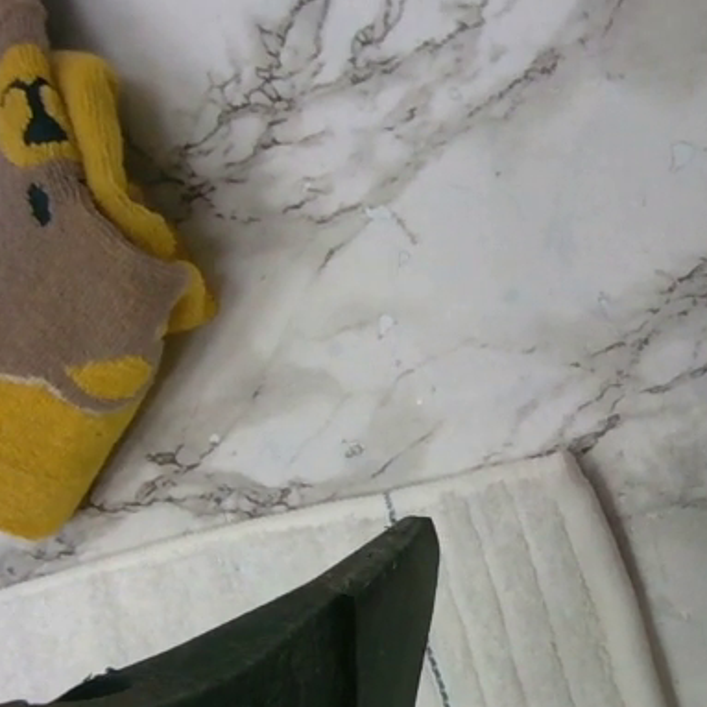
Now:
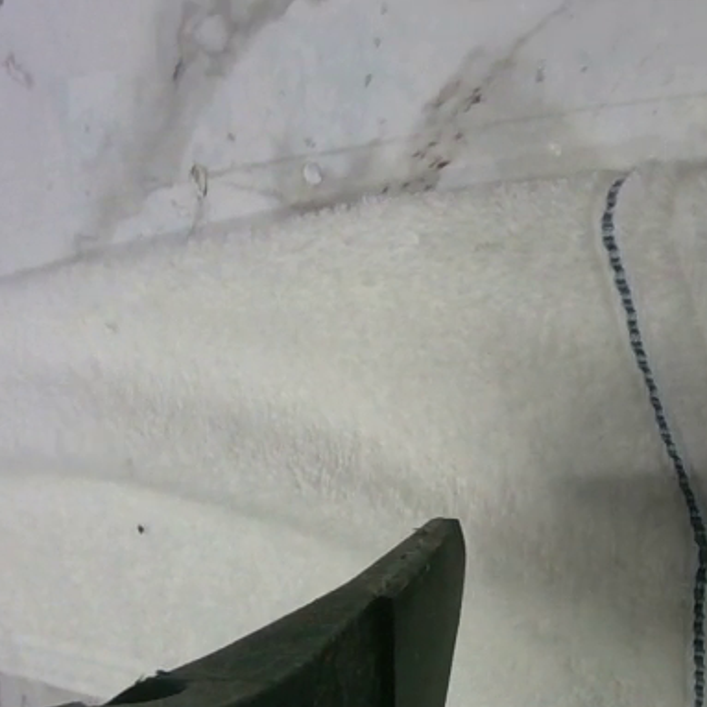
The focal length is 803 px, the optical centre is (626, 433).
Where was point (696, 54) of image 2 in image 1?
[484, 650]
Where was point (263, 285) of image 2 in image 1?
out of view
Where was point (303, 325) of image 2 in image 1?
out of view
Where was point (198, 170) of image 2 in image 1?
hidden
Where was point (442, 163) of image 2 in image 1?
hidden
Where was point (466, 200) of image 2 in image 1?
out of view
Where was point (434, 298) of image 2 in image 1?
out of view
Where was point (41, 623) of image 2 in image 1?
out of view
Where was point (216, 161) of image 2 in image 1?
hidden
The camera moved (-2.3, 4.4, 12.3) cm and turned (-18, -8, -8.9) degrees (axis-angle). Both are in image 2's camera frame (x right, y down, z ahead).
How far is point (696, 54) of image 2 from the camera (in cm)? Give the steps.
In image 1: (484, 650)
Lens distortion: small
Corrected for the turn = (484, 650) rotated by (18, 8, 8.9) degrees = (589, 377)
Shift in y = 377 - 54 = 323 px
Pixels from centre = 377 - 433 = -56 px
Depth = (focal length · move down - pixels from centre · move ahead) / shift = (803 · 4.4 - (-56) · 12.3) / 323 = (3533.2 - (-688.8)) / 323 = 4222 / 323 = 13.1 cm
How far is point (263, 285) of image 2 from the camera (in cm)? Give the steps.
In image 1: out of view, so can't triangulate
Depth by eye ≈ 19.5 cm
